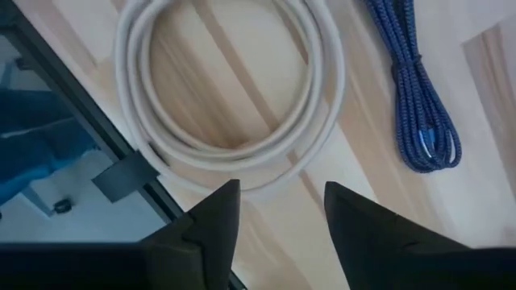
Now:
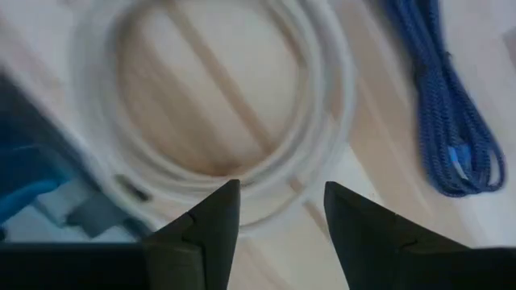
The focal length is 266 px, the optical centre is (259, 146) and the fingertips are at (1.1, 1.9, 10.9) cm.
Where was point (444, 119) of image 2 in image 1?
[416, 108]
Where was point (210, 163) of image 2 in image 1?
[224, 136]
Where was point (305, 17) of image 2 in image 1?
[308, 18]
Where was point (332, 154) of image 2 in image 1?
[324, 133]
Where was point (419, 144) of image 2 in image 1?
[395, 128]
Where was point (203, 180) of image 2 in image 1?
[216, 151]
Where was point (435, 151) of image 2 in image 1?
[408, 133]
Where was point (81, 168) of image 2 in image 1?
[112, 137]
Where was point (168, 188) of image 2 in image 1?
[187, 155]
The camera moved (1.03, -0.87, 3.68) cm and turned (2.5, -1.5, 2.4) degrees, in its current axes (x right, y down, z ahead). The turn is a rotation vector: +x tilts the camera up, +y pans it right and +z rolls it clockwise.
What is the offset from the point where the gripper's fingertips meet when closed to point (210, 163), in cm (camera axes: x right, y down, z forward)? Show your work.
In image 1: (224, 136)
Lens distortion: small
With the camera's turn undone = (224, 136) rotated by (-2.5, 1.5, -2.4) degrees = (231, 149)
Disparity in x = 231 - 210 = 21 px
Pixels from centre = 231 - 259 = -28 px
Depth = (focal length * move right - pixels from centre * move ahead) / disparity = (266 * 1.03 - (-28) * 3.68) / 21 = (273.98 - (-103.04)) / 21 = 377.02 / 21 = 18.0 cm
Right of the camera = (x - centre x) * depth / focal length = (210 - 259) * 18.0 / 266 = -3.3 cm
Down from the camera = (y - centre y) * depth / focal length = (163 - 146) * 18.0 / 266 = 1.2 cm
Offset = (right, down, depth) - fingertips = (-3.3, 1.2, 18.0) - (1.1, 1.9, 10.9) = (-4.4, -0.7, 7.1) cm
Between the fingers? no
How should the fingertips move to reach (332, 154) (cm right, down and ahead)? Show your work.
In image 1: (324, 133)
Lens distortion: small, but the shift is too small to rely on once the turn is undone
Depth: about 17.8 cm
Right of the camera = (x - centre x) * depth / focal length = (332 - 259) * 17.8 / 266 = 4.9 cm
Down from the camera = (y - centre y) * depth / focal length = (154 - 146) * 17.8 / 266 = 0.5 cm
Offset = (right, down, depth) - fingertips = (4.9, 0.5, 17.8) - (1.1, 1.9, 10.9) = (3.8, -1.4, 6.9) cm
Between the fingers? no
